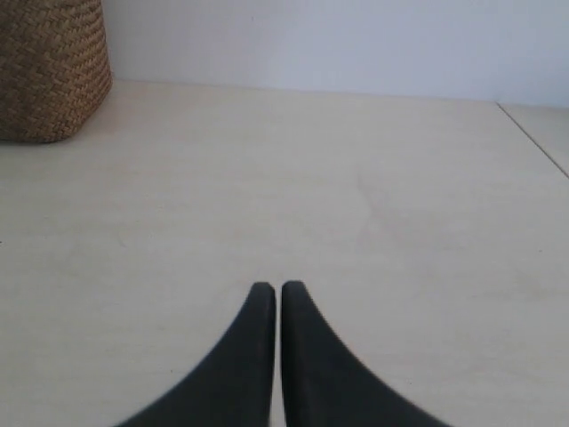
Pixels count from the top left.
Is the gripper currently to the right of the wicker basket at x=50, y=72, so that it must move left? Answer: yes
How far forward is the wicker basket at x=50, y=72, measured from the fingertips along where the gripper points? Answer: approximately 36.6 centimeters
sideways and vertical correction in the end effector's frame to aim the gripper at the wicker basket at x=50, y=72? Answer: 23.2 centimeters to the left / 3.2 centimeters up
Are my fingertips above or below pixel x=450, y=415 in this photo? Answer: above
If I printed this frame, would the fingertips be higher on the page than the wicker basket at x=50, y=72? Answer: no
